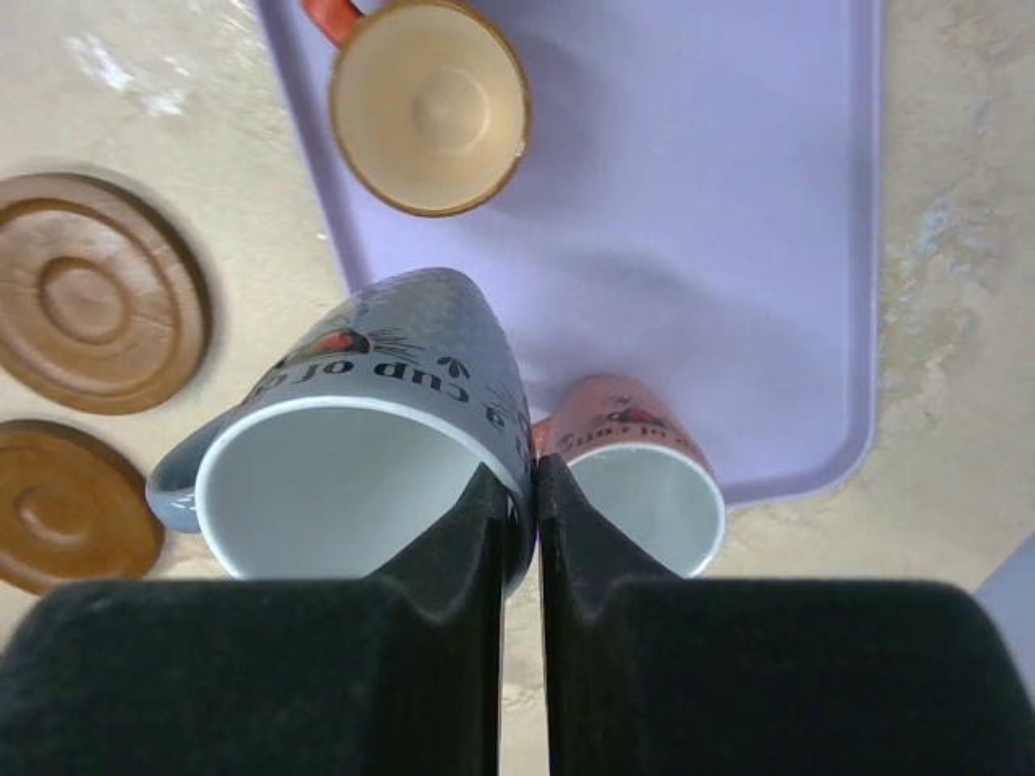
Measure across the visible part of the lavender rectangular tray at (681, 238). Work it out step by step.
True size: about 22.7 cm
Edge pixels: (338, 252), (878, 252)
Size in the image = 878 - 338 = 540 px
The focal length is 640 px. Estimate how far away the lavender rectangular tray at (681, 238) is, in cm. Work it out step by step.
Depth = focal length * true size / size in the image = 640 * 22.7 / 540 = 26.9 cm
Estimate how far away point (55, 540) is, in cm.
33.9
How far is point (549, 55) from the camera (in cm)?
24.2
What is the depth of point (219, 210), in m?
0.27
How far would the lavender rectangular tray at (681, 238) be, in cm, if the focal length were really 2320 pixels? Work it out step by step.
Depth = focal length * true size / size in the image = 2320 * 22.7 / 540 = 97.5 cm
